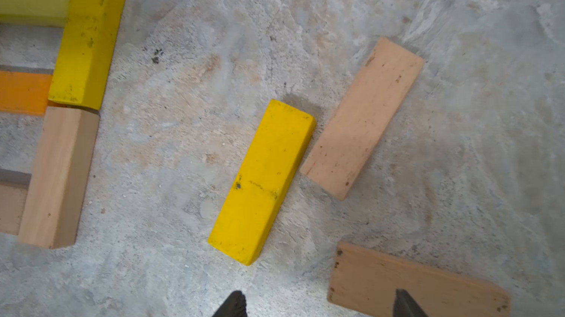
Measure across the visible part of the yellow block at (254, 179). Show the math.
Actual size ≈ 3.1 cm
Edge pixels: (238, 172), (285, 193)
Apparent size = √((285 - 238)² + (193 - 172)²) = 51 px
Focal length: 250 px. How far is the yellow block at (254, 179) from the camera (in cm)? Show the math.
Distance = focal length · actual size / apparent size = 250 · 3.1 / 51 = 15.2 cm
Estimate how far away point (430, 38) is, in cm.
16.4
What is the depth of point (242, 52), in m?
0.180
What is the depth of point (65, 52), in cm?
18.4
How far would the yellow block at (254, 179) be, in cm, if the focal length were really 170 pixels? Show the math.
Distance = focal length · actual size / apparent size = 170 · 3.1 / 51 = 10.3 cm
